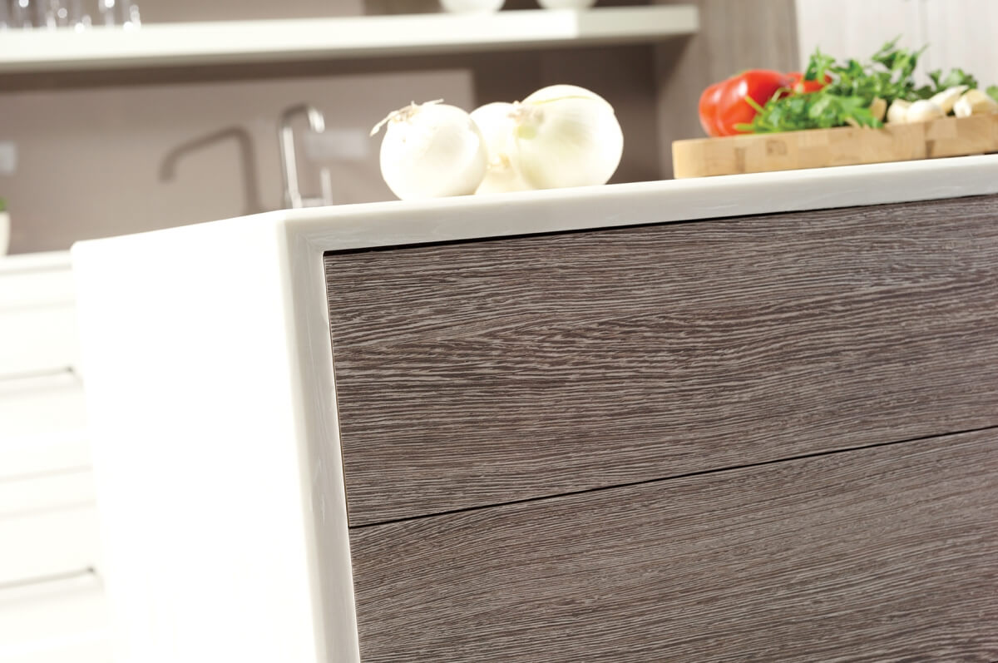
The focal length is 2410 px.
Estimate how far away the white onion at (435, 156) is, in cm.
187.9
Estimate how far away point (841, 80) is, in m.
2.11
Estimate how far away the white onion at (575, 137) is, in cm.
191.7
